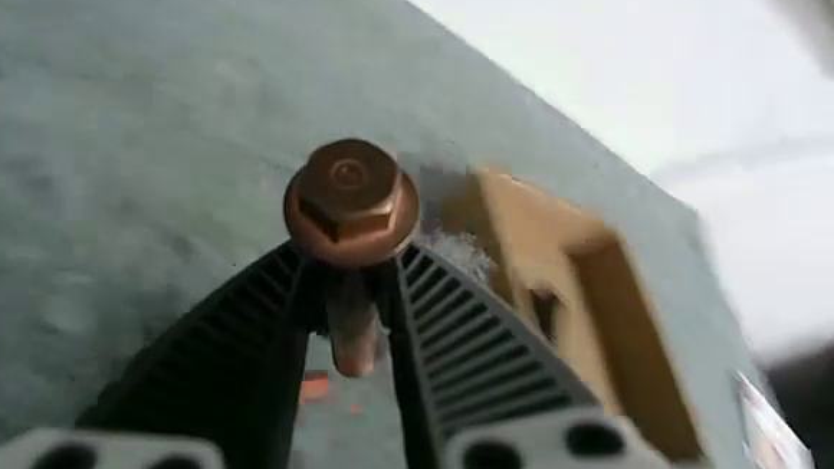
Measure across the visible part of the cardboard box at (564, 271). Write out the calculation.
Actual size ~ 19.2 cm
Endpoints: (472, 174), (688, 403)
Size in the image = sqrt((688 - 472)**2 + (403 - 174)**2) = 315 px
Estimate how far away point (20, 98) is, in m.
0.238
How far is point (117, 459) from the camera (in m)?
0.074
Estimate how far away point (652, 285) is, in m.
0.569
